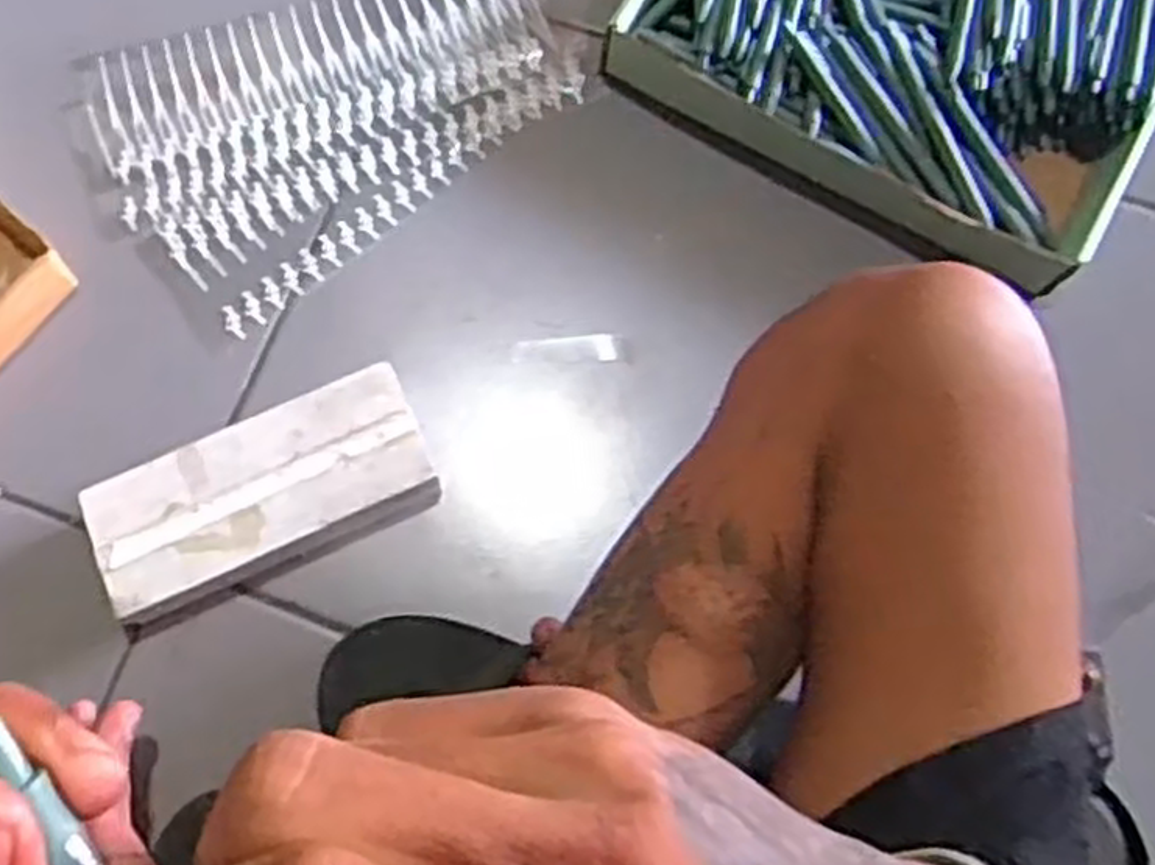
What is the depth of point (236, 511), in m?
0.596
